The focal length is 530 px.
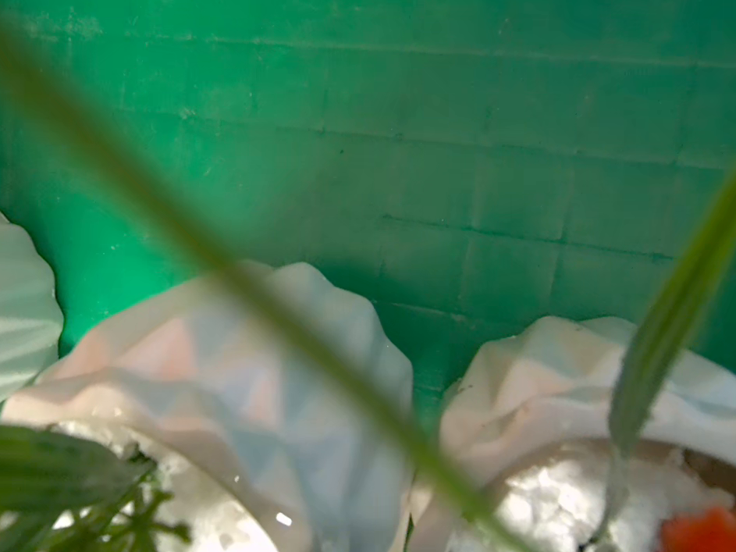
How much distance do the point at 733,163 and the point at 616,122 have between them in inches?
1.29

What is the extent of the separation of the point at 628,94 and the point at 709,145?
26 millimetres

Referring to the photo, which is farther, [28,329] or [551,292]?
[28,329]

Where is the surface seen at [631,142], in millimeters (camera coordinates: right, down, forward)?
(77, -36, 163)

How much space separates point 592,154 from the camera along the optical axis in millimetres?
165

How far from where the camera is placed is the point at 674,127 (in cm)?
16.0

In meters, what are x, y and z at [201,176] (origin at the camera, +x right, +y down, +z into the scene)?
(-0.063, -0.035, 0.196)

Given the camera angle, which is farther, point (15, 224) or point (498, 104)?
point (15, 224)

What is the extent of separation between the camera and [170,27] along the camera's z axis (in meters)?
0.195

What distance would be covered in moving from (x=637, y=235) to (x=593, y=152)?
0.027 meters

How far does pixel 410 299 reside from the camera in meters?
0.180

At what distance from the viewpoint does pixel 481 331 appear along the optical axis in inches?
6.89

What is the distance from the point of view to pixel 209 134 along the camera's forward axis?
0.636ft

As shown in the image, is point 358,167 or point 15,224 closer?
point 358,167

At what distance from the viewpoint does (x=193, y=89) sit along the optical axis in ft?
0.637

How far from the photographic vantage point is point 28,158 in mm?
214

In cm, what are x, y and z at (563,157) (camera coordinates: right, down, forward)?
(5.9, -3.3, 16.7)

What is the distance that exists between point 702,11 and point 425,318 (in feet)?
0.371

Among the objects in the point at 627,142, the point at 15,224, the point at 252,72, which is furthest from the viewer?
the point at 15,224

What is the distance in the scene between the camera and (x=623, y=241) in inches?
6.47

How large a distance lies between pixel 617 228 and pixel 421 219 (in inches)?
2.33

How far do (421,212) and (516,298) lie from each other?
40 mm

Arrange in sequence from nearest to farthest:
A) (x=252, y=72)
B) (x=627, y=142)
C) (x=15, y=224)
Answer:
(x=627, y=142) < (x=252, y=72) < (x=15, y=224)
